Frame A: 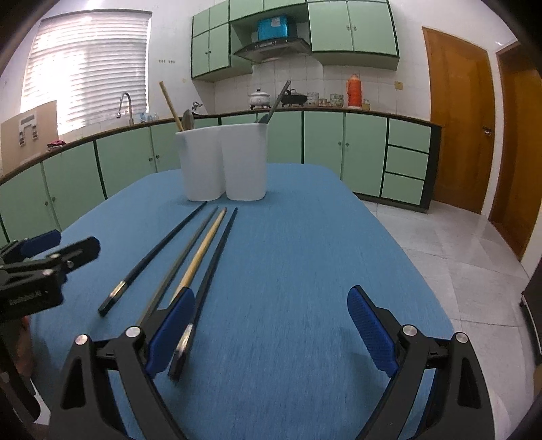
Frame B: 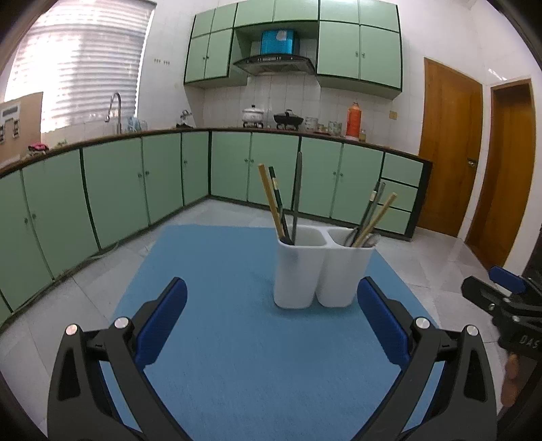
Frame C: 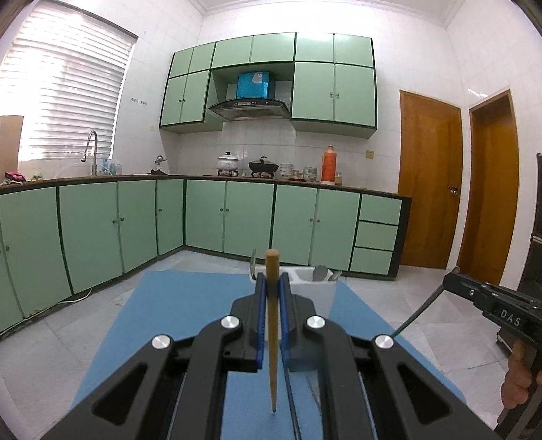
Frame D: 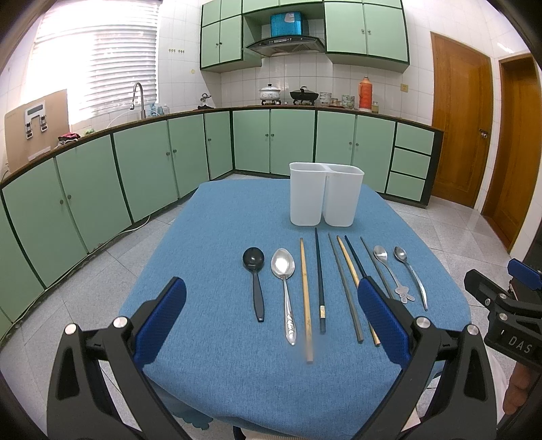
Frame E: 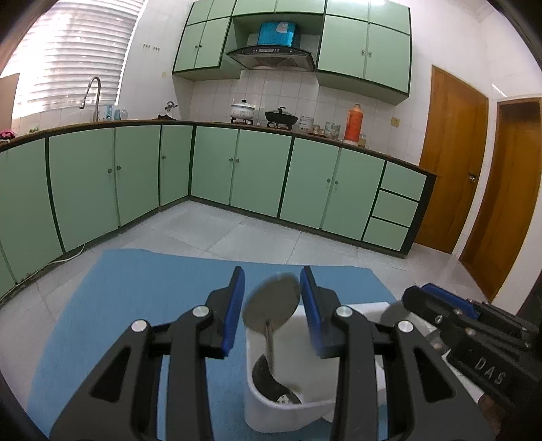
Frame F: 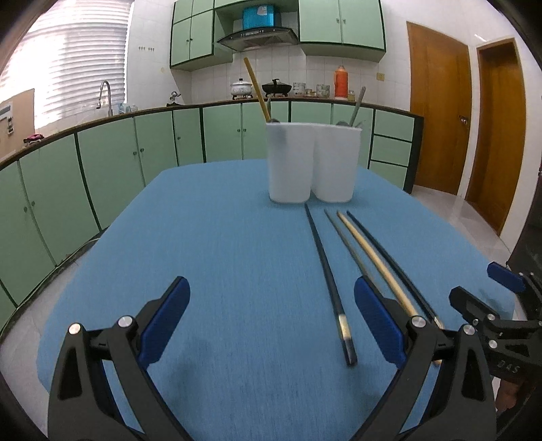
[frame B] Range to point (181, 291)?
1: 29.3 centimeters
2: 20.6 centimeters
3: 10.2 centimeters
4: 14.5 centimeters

3

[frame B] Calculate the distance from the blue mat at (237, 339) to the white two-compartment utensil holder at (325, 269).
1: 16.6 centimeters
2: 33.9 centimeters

1

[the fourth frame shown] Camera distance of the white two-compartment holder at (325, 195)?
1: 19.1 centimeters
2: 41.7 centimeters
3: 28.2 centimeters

2

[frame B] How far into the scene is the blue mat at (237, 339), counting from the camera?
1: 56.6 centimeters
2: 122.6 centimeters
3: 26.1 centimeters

3

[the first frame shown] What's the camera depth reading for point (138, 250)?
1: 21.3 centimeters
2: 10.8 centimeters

1

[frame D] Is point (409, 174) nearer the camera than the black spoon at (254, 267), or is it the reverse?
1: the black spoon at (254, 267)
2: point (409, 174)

1

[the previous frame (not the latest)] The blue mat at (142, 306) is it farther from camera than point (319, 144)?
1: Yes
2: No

2

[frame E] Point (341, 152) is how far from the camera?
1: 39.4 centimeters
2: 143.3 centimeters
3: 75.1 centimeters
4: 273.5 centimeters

2

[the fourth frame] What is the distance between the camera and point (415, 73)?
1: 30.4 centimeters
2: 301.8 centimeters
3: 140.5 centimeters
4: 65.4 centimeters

3

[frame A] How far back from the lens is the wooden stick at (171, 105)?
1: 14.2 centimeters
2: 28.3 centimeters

2

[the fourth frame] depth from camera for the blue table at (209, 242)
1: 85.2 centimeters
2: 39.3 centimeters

2

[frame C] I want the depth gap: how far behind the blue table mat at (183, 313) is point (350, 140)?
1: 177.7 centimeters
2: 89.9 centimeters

1

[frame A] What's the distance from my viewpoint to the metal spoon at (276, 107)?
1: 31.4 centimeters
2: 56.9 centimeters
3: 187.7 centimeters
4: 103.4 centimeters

1

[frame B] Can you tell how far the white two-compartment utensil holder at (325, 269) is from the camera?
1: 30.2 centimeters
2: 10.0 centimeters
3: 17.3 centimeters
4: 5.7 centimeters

1

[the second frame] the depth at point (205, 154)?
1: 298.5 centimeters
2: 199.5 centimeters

2

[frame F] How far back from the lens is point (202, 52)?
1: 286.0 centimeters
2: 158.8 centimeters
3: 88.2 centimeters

2

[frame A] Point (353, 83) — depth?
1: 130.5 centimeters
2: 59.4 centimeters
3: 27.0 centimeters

1

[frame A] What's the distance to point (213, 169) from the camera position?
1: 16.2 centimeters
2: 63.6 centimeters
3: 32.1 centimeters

3

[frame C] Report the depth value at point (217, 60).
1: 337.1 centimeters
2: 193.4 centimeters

2

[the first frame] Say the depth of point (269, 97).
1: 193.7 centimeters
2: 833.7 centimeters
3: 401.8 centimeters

1

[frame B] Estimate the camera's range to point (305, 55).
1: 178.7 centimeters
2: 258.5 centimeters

1

